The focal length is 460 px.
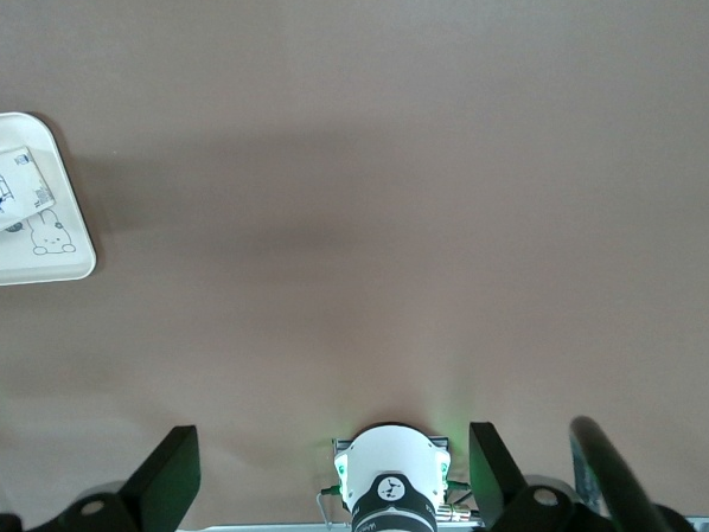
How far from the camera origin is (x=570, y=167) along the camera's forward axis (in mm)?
546

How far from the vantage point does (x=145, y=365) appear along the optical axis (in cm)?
70.5

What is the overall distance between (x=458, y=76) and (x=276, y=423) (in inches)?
22.60

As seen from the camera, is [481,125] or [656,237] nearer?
[481,125]

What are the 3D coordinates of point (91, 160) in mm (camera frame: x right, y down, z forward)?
(-327, -132, 574)

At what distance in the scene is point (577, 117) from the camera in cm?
52.3

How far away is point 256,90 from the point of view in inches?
20.83

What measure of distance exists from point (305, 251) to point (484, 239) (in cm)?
23.5

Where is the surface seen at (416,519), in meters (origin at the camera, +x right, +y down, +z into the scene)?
(0.082, 0.334, 0.600)

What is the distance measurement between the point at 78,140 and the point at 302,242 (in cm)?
30.0

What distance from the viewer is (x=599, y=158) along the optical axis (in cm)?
54.0

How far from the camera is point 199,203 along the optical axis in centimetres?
59.0

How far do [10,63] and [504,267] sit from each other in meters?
0.644

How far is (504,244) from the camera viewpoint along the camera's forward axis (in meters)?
0.593

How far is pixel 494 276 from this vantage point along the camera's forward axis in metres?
0.612

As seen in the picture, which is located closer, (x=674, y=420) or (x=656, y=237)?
(x=656, y=237)

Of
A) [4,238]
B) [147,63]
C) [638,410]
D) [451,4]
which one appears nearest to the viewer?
[451,4]

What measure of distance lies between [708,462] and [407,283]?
1.953 ft

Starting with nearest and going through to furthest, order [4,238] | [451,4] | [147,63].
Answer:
[451,4]
[147,63]
[4,238]

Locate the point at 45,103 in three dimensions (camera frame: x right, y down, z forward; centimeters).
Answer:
(-36.7, -19.3, 54.7)

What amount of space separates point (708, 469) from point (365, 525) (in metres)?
0.583

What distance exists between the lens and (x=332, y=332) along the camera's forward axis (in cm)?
66.2

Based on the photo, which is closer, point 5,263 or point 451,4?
point 451,4
